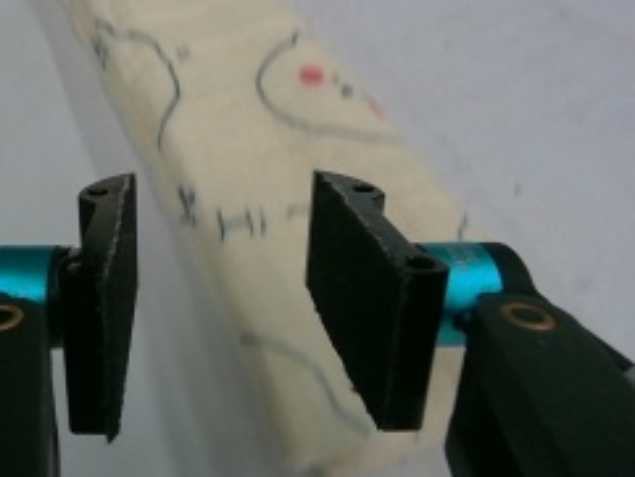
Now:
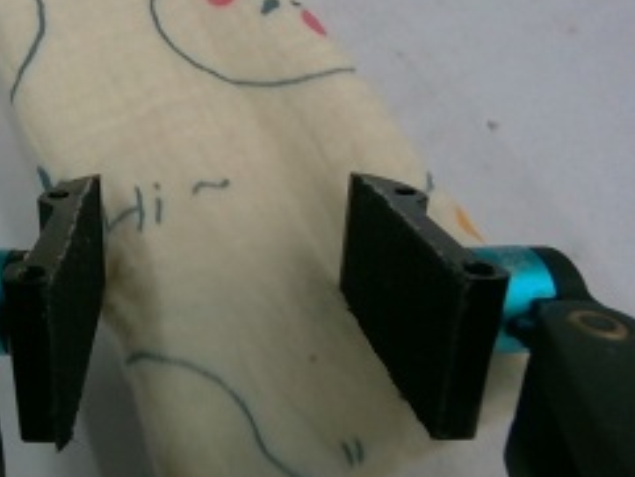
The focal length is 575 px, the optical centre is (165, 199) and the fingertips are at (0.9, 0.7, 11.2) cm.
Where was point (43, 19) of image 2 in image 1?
[178, 90]
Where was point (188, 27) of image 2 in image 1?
[285, 98]
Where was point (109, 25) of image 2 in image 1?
[227, 94]
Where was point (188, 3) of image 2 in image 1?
[285, 81]
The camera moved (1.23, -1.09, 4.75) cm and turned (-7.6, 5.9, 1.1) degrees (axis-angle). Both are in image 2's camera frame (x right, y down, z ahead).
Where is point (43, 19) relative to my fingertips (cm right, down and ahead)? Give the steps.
In image 1: (178, 90)
Lens distortion: small
With the camera's turn undone = (178, 90) rotated by (7.6, -5.9, -1.1) degrees = (115, 8)
Parallax in x = 115 - 43 = 72 px
Pixels from centre = 115 - 165 = -50 px
Depth = (focal length * move right - pixels from centre * move ahead) / parallax = (575 * 1.23 - (-50) * 4.75) / 72 = (707.25 - (-237.5)) / 72 = 944.75 / 72 = 13.1 cm
Right of the camera = (x - centre x) * depth / focal length = (43 - 165) * 13.1 / 575 = -2.8 cm
Down from the camera = (y - centre y) * depth / focal length = (19 - 199) * 13.1 / 575 = -4.1 cm
From the fingertips = (right, down, depth) - fingertips = (-2.8, -4.1, 13.1) - (0.9, 0.7, 11.2) = (-3.7, -4.8, 1.9) cm
Is that point where the fingertips would close? no
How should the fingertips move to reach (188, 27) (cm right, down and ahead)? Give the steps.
In image 1: (285, 98)
Lens distortion: small
With the camera's turn undone = (285, 98) rotated by (7.6, -5.9, -1.1) degrees = (224, 17)
Parallax in x = 224 - 188 = 36 px
Pixels from centre = 224 - 165 = 59 px
Depth = (focal length * move right - pixels from centre * move ahead) / parallax = (575 * 1.23 - 59 * 4.75) / 36 = (707.25 - 280.25) / 36 = 427 / 36 = 11.9 cm
Right of the camera = (x - centre x) * depth / focal length = (188 - 165) * 11.9 / 575 = 0.5 cm
Down from the camera = (y - centre y) * depth / focal length = (27 - 199) * 11.9 / 575 = -3.6 cm
From the fingertips = (right, down, depth) - fingertips = (0.5, -3.6, 11.9) - (0.9, 0.7, 11.2) = (-0.4, -4.3, 0.7) cm
Is that point where the fingertips would close? no
